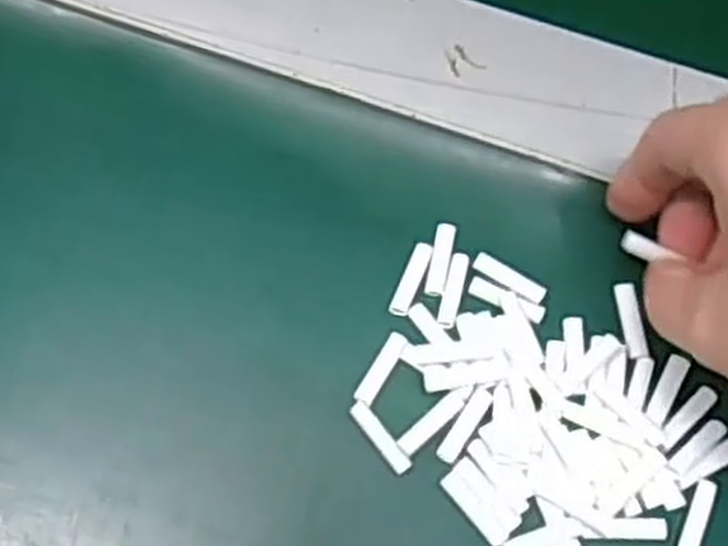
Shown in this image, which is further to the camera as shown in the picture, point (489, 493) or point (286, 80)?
point (286, 80)

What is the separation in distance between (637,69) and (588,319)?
8.9 centimetres

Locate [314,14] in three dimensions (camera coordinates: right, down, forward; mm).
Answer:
(-16, -86, 319)

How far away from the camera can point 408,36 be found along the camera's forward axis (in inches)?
12.62

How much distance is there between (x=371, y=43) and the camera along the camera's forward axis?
12.50 inches

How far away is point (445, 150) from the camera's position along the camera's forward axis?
0.308 meters

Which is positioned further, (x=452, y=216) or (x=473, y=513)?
(x=452, y=216)

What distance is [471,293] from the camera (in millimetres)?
291

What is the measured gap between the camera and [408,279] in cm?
29.1

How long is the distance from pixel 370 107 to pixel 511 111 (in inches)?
1.80

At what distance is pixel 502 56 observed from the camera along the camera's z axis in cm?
32.2

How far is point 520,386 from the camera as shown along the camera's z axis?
28.1cm

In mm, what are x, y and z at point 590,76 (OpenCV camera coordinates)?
(73, -64, 322)

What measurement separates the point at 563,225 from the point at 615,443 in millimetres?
67

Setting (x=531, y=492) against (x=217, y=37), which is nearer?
(x=531, y=492)

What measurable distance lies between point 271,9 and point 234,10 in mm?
12

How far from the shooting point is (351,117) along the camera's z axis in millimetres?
307

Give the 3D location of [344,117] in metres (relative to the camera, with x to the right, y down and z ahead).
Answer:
(-0.006, -0.049, 0.307)

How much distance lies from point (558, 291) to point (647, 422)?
44 mm

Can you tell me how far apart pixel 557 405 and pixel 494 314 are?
0.102ft

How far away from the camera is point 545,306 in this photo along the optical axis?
0.292 m
